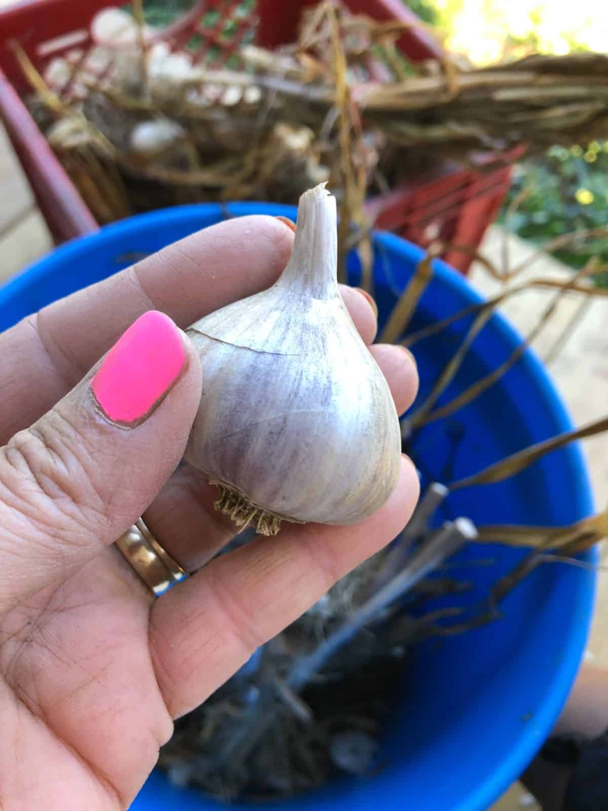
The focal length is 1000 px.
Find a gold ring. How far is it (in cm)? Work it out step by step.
Pixel: (150, 559)
Edge pixels: (126, 530), (173, 586)
Size in pixels = √((173 − 126)² + (586 − 530)²) = 73 px
Actual size ≈ 1.3 cm
Depth = focal length × actual size ÷ size in pixels = 1000 × 1.3 ÷ 73 = 17.8 cm
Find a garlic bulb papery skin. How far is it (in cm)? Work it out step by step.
Pixel: (294, 395)
Edge pixels: (299, 521), (302, 198)
Size in pixels = √((302 − 299)² + (521 − 198)²) = 323 px
Actual size ≈ 4.6 cm
Depth = focal length × actual size ÷ size in pixels = 1000 × 4.6 ÷ 323 = 14.2 cm
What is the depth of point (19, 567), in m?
0.139
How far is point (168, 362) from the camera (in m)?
0.137
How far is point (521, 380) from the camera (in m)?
0.204
